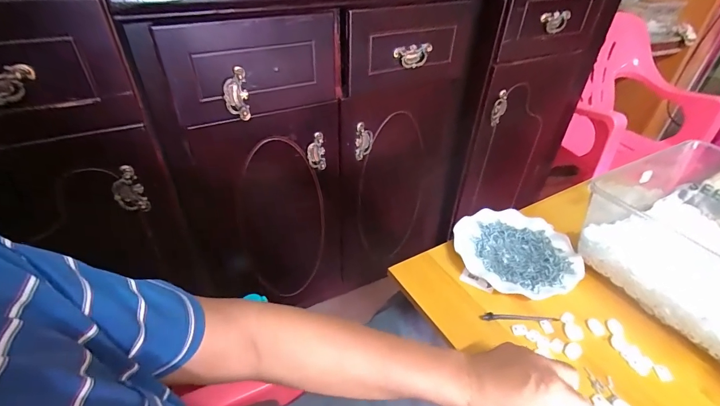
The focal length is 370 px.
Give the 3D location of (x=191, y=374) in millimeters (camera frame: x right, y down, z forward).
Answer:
(-148, 151, 322)

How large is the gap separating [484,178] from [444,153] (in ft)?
0.533

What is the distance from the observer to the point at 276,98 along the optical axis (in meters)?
0.657

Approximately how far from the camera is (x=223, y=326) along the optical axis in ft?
1.112

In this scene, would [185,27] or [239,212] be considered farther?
[239,212]

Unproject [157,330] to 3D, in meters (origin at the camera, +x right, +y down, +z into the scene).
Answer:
(-0.155, 0.098, 0.281)

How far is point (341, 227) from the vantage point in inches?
38.16

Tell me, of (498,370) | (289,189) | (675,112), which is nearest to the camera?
(498,370)

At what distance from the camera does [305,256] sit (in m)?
0.901

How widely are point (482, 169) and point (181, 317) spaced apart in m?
0.882

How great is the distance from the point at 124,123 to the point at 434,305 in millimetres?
523

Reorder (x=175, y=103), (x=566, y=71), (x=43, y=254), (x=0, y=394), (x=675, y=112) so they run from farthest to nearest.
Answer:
(x=675, y=112), (x=566, y=71), (x=175, y=103), (x=43, y=254), (x=0, y=394)

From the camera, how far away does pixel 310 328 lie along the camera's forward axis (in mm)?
379

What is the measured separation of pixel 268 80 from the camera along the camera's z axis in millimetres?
624

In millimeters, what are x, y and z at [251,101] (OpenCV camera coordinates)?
(-188, -175, 635)

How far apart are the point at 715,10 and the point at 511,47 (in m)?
1.199

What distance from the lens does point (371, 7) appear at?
64.4 cm

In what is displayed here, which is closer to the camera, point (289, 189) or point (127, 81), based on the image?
point (127, 81)

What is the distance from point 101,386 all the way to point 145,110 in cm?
43.5

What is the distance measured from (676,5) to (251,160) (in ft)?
5.515

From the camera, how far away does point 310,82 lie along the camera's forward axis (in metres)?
0.670

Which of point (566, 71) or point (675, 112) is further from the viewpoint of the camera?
point (675, 112)

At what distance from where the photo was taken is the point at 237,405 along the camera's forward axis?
16.73 inches
